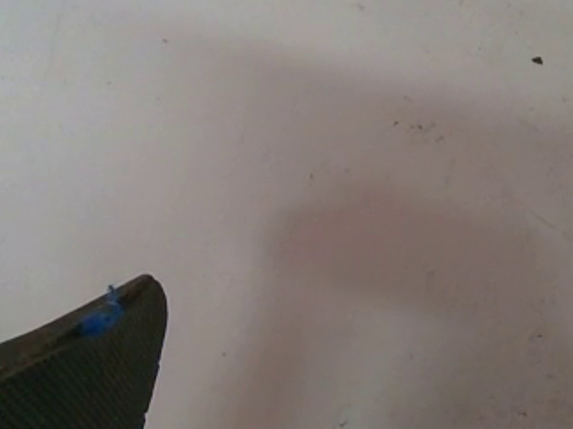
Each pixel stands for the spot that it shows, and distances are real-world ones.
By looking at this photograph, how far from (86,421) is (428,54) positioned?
0.494 feet

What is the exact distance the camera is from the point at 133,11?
9.86 inches

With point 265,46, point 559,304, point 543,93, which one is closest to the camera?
point 559,304

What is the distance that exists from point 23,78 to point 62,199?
0.051 meters

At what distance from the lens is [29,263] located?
224mm

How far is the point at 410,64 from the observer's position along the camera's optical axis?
216 millimetres

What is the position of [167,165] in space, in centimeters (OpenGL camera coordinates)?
(-3.6, 1.5, -22.4)

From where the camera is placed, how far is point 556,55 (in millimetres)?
204

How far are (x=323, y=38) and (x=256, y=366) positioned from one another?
106 millimetres

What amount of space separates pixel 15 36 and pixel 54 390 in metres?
0.186

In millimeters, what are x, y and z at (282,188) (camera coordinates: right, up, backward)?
(-1, 8, -211)

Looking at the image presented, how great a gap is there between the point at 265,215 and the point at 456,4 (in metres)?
0.092

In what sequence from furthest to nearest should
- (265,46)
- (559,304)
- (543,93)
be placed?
1. (265,46)
2. (543,93)
3. (559,304)

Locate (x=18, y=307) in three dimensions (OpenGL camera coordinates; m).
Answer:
(-0.079, -0.028, -0.220)

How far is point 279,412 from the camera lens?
18.8cm

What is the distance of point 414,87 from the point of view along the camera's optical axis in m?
0.212

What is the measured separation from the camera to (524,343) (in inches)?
7.00

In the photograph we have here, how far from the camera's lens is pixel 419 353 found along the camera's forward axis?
0.184 meters

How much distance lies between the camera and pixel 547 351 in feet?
0.575

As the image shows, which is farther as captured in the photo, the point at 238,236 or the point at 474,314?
the point at 238,236

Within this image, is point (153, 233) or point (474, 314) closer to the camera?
point (474, 314)

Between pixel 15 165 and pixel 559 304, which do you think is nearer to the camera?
pixel 559 304

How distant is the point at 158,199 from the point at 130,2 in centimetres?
7.8
